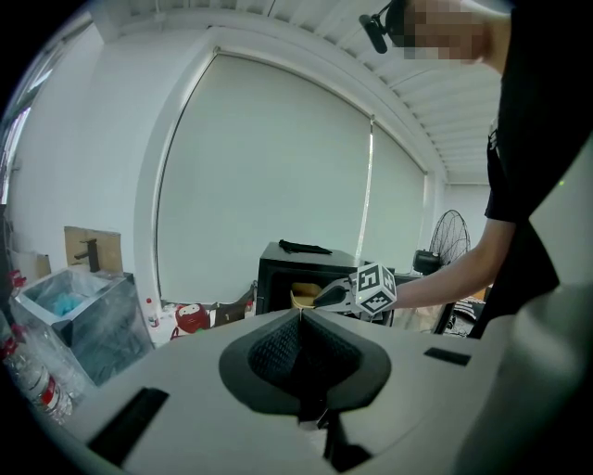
ok so the fridge at pixel column 277, row 270 and the spot at pixel column 297, row 165, which one is further away from the camera in this shot
=> The spot at pixel column 297, row 165
Please tell me the depth of the spot at pixel column 358, row 279 as seen from the camera.
=> Approximately 0.299 m
What's the camera depth reading for the spot at pixel column 386, row 244?
=> Approximately 1.652 m
From the camera, how far is the spot at pixel column 268, row 223?
=> Approximately 1.005 m
What is the distance between the camera and the spot at pixel column 173, row 263?
=> Approximately 0.765 m
Quick check: how far is the fridge at pixel column 277, row 270 from the spot at pixel column 358, row 279?
=> Approximately 0.200 m
Tell me the distance from the viewpoint to the spot at pixel column 398, row 264.
=> Approximately 1.887 m
